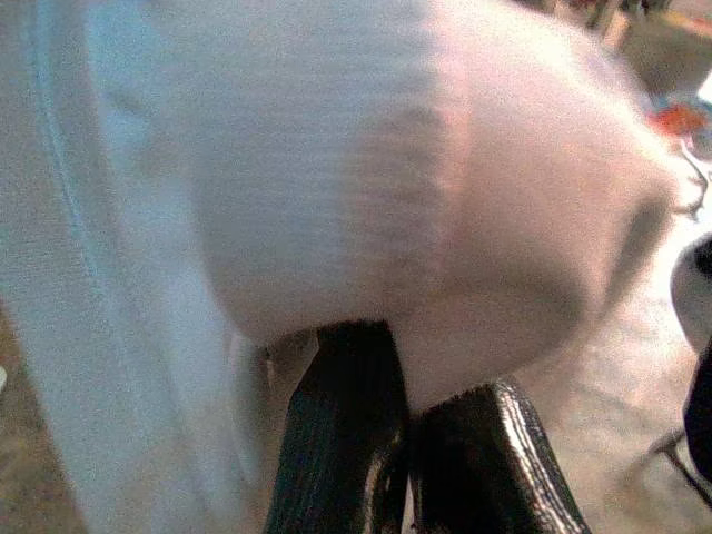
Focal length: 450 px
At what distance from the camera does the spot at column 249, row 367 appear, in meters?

From where the picture was taken, the spot at column 249, row 367 is about 0.086 meters away.

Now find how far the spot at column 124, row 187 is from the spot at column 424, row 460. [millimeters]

From the spot at column 424, row 460 to the spot at column 124, row 187 it is 70 millimeters.

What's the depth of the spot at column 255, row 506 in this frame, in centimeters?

Along the camera's viewing axis, the spot at column 255, row 506 is 9.7 centimeters out.

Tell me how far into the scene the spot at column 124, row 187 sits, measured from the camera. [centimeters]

The spot at column 124, row 187 sits 8.3 centimeters from the camera.

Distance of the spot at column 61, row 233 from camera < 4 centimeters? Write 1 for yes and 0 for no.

0

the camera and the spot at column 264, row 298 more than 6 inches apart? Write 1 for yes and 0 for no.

0

